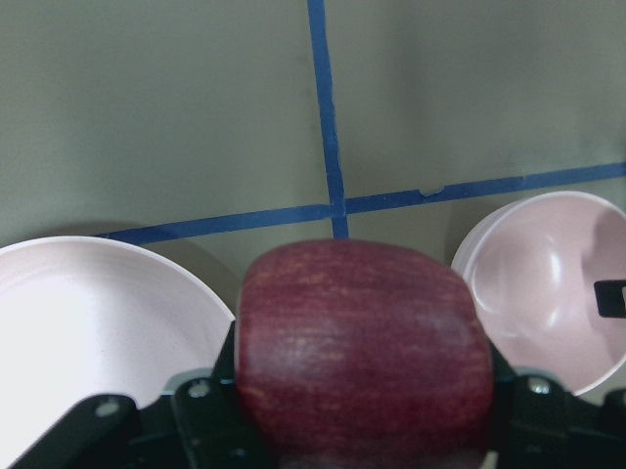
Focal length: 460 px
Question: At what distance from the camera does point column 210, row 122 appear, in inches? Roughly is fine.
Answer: 11 in

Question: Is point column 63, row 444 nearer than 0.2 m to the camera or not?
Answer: yes

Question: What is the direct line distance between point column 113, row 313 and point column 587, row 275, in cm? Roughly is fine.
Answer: 29 cm

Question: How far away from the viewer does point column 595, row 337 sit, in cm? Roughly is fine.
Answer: 28 cm

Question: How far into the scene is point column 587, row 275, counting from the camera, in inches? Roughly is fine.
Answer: 11 in

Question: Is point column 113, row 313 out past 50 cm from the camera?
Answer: no

